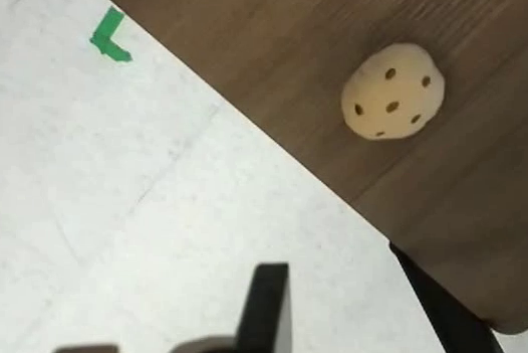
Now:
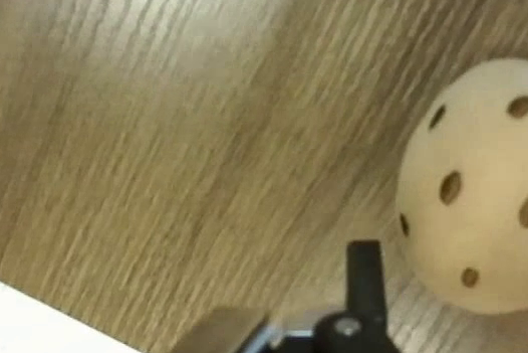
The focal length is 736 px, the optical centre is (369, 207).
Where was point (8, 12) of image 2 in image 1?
out of view
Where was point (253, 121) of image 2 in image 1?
out of view
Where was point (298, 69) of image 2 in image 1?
out of view
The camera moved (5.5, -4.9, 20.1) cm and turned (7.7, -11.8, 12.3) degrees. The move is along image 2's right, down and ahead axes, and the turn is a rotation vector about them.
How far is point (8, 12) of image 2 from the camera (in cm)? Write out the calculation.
In image 1: out of view, so can't triangulate
Depth by eye ≈ 18.0 cm
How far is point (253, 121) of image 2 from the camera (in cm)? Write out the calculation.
In image 1: out of view, so can't triangulate
Depth by eye ≈ 18.3 cm
